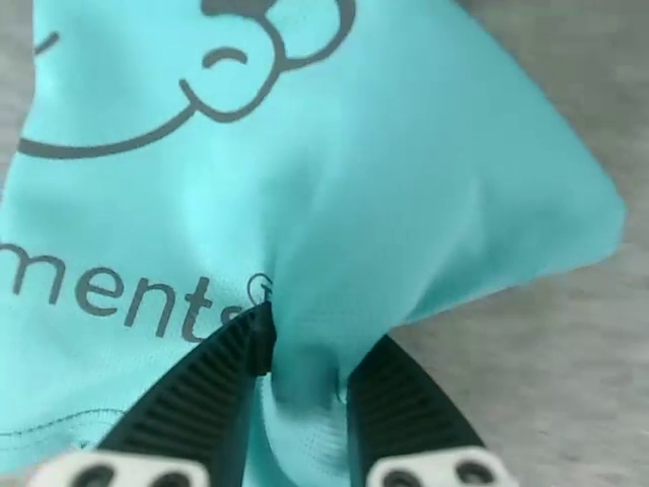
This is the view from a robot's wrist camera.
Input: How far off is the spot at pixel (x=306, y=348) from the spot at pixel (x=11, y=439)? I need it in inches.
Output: Best guess: 4.6 in.
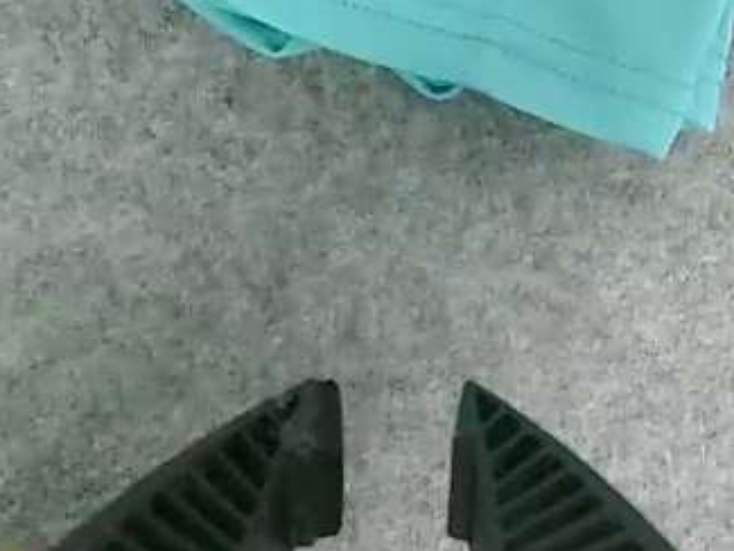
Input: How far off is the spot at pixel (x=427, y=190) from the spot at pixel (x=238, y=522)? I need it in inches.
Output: Best guess: 6.0 in.
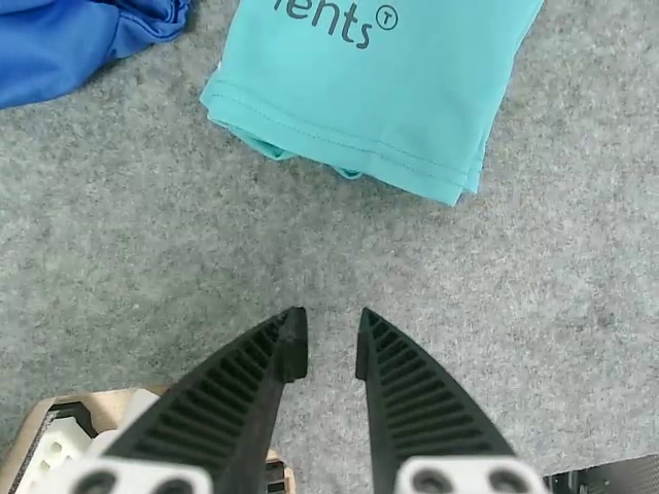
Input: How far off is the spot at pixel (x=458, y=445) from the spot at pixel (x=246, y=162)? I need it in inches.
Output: Best guess: 7.3 in.
